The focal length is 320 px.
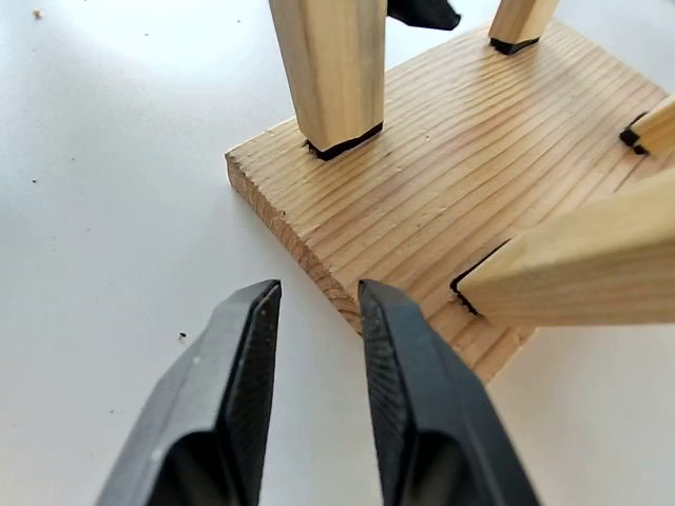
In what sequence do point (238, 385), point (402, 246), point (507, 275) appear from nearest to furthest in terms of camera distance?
point (238, 385)
point (507, 275)
point (402, 246)

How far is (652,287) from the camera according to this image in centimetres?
6.7

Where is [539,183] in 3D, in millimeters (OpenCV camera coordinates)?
(99, -41, 153)

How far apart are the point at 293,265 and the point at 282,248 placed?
0.010 metres

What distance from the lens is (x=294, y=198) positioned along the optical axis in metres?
0.137

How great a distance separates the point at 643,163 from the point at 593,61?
85 mm

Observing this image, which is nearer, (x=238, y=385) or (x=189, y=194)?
(x=238, y=385)

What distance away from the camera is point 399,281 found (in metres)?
0.123

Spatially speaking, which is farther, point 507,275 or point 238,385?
point 507,275

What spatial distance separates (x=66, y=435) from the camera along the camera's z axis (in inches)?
4.24

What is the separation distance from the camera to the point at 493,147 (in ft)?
0.529

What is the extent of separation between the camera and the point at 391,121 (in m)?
0.163

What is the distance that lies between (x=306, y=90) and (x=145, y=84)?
110mm

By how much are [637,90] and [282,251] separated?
0.786ft

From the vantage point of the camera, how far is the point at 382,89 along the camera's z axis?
5.56 inches

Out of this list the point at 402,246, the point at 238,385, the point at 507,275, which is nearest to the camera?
the point at 238,385

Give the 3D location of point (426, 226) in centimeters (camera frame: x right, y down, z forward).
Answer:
(4.0, -1.9, 13.6)

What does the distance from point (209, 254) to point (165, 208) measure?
32 millimetres

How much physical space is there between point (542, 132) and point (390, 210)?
10.4 cm

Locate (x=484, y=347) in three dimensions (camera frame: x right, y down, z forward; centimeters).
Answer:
(5.6, 2.8, 11.6)

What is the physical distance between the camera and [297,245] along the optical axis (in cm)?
13.5

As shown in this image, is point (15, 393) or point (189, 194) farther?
point (189, 194)

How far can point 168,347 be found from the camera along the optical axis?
12.2 centimetres
